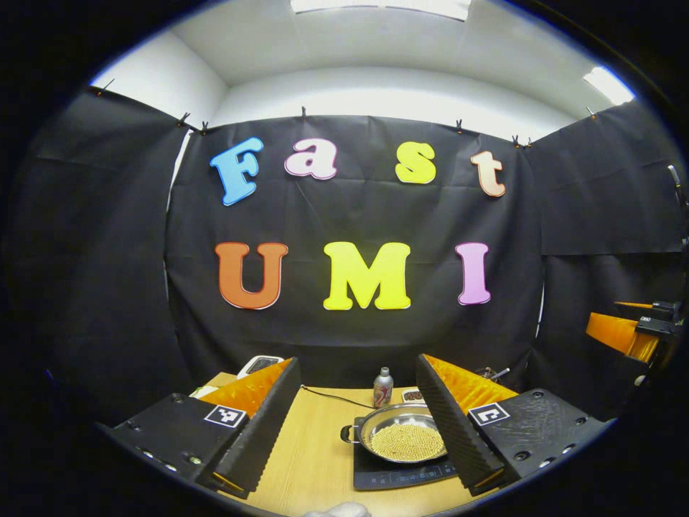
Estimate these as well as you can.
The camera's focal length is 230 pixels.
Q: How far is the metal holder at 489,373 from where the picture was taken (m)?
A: 0.61 metres
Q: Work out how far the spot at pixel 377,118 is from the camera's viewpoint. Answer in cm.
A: 80 centimetres
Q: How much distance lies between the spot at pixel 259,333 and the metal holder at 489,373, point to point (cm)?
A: 89 centimetres
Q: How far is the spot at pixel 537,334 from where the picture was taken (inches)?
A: 29 inches
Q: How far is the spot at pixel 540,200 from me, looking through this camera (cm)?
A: 76 centimetres
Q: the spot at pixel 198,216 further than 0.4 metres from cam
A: yes
